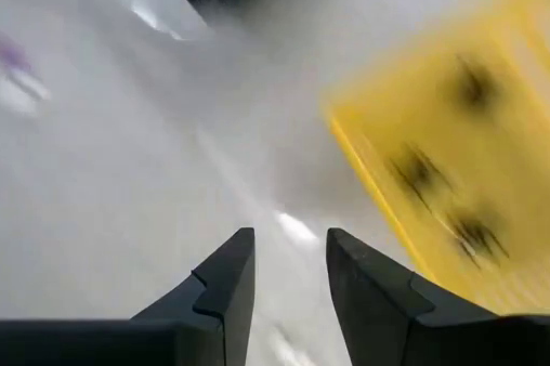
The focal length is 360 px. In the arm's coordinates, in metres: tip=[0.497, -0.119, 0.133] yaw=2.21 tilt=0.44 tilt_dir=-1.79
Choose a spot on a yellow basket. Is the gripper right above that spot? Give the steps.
Yellow basket: at (468, 123)
Going straight down, the gripper lands at: (338, 212)
Gap right in the image ≈ 0.074 m
Gap up in the image ≈ 0.054 m
Image right, in the arm's axes = (cos(yaw), sin(yaw)) = (cos(2.21), sin(2.21)) = (-0.597, 0.803)
Image up, in the arm's axes = (-sin(yaw), cos(yaw)) = (-0.803, -0.597)
Move = gap right × image right + gap up × image up = 0.074 × (-0.597, 0.803) + 0.054 × (-0.803, -0.597) = (-0.088, 0.027) m
Target = tip + move = (0.497, -0.119) + (-0.088, 0.027) = (0.409, -0.092) m
Length of the move = √((-0.088)² + 0.027²) = 0.092 m
Lined up (within 0.02 m)? 0.092 ≥ 0.02, so no
